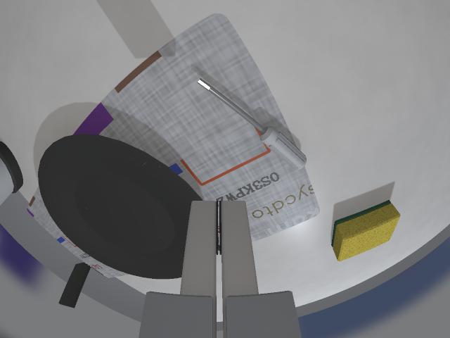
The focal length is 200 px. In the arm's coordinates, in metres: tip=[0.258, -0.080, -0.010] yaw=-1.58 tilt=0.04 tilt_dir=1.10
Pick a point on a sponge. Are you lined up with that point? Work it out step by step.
Sponge: at (364, 230)
Where the gripper would land: (221, 149)
Offset right in the image ≈ 0.176 m
Offset up in the image ≈ -0.085 m
Image right, in the arm's axes = (cos(yaw), sin(yaw)) = (cos(-1.58), sin(-1.58)) = (-0.009, -1.000)
Image up, in the arm's axes = (-sin(yaw), cos(yaw)) = (1.000, -0.009)
Move = offset right × image right + offset up × image up = 0.176 × (-0.009, -1.000) + (-0.085) × (1.000, -0.009) = (-0.087, -0.175) m
New position = tip + move = (0.258, -0.080) + (-0.087, -0.175) = (0.171, -0.255) m
Length of the move = √((-0.087)² + (-0.175)²) = 0.195 m
Lined up (within 0.02 m)? 0.195 ≥ 0.02, so no
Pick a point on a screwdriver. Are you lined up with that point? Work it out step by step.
Screwdriver: at (266, 134)
Where the gripper would land: (221, 149)
Offset right in the image ≈ 0.035 m
Offset up in the image ≈ 0.021 m
Image right, in the arm's axes = (cos(yaw), sin(yaw)) = (cos(-1.58), sin(-1.58)) = (-0.009, -1.000)
Image up, in the arm's axes = (-sin(yaw), cos(yaw)) = (1.000, -0.009)
Move = offset right × image right + offset up × image up = 0.035 × (-0.009, -1.000) + 0.021 × (1.000, -0.009) = (0.021, -0.035) m
New position = tip + move = (0.258, -0.080) + (0.021, -0.035) = (0.279, -0.115) m
Length of the move = √(0.021² + (-0.035)²) = 0.041 m
Lined up (within 0.02 m)? 0.041 ≥ 0.02, so no
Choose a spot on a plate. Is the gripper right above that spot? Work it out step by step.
Plate: at (117, 204)
Where the gripper would land: (221, 149)
Offset right in the image ≈ -0.120 m
Offset up in the image ≈ -0.069 m
Image right, in the arm's axes = (cos(yaw), sin(yaw)) = (cos(-1.58), sin(-1.58)) = (-0.009, -1.000)
Image up, in the arm's axes = (-sin(yaw), cos(yaw)) = (1.000, -0.009)
Move = offset right × image right + offset up × image up = -0.120 × (-0.009, -1.000) + (-0.069) × (1.000, -0.009) = (-0.068, 0.121) m
New position = tip + move = (0.258, -0.080) + (-0.068, 0.121) = (0.190, 0.041) m
Length of the move = √((-0.068)² + 0.121²) = 0.139 m
Lined up (within 0.02 m)? 0.139 ≥ 0.02, so no
